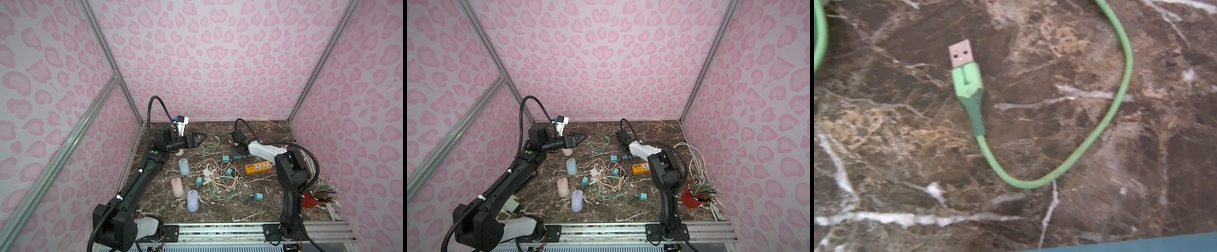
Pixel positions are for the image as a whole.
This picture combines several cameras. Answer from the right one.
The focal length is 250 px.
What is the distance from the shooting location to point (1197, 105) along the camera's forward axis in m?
0.155

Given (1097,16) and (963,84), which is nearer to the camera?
(963,84)

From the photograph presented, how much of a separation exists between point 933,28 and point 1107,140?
0.118 m

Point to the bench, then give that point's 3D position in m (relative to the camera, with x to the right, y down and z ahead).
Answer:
(1201, 107), at (0.115, -0.010, 0.155)

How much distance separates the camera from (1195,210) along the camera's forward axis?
0.142 m

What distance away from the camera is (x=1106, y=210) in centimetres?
13.7

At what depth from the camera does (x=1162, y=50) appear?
0.522ft

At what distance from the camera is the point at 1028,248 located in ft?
0.423

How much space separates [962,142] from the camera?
13.6 centimetres

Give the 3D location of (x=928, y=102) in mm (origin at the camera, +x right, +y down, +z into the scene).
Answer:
(-48, -12, 138)

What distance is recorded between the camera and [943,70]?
14.2cm

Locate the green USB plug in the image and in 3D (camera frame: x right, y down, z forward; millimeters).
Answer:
(964,69), at (-27, -28, 134)

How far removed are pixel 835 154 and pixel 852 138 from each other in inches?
0.44

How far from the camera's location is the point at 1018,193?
0.134 meters

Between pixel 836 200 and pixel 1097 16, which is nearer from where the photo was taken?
pixel 836 200

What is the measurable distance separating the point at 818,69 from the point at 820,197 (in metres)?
0.063

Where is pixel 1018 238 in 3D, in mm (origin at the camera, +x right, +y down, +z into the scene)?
(1, 56, 130)

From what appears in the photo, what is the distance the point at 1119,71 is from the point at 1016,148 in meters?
0.077
